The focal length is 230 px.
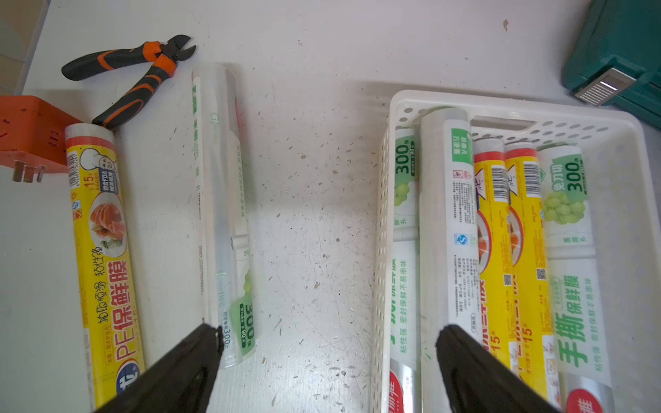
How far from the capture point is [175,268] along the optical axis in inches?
10.50

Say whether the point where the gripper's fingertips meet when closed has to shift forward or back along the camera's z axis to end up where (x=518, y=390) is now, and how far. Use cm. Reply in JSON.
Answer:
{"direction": "back", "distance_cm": 3.3}

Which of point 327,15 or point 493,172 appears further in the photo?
point 327,15

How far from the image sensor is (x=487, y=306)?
0.784 ft

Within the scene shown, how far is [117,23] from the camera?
322 millimetres

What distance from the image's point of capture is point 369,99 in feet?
1.03

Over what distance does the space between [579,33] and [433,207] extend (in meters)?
0.40

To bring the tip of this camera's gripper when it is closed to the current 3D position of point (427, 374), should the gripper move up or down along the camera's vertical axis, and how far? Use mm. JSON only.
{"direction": "down", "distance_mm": 83}

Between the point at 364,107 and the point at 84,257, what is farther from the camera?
the point at 364,107

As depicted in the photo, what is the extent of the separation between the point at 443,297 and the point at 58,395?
1.309 feet

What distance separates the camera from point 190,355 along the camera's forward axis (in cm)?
7.8

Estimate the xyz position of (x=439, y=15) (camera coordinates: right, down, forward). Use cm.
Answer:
(16.4, -26.5, 34.3)

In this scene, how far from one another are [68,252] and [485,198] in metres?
0.48

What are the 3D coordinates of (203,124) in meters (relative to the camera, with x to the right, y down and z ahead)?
(-0.137, -0.082, 0.249)

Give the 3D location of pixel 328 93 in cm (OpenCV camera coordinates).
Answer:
(-0.2, -14.3, 31.4)

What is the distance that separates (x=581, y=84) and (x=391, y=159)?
1.039ft

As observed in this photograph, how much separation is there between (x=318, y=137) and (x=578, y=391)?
1.193ft

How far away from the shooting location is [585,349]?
222mm

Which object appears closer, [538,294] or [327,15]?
[538,294]

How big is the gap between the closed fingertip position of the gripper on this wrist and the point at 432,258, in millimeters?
141

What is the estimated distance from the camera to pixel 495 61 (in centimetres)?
33.2

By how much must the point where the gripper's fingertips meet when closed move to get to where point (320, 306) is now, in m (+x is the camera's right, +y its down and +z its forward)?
(-0.011, 0.058, 0.169)

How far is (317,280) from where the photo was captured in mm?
269

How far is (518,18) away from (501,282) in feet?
1.22

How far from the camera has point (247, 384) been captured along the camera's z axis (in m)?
0.25
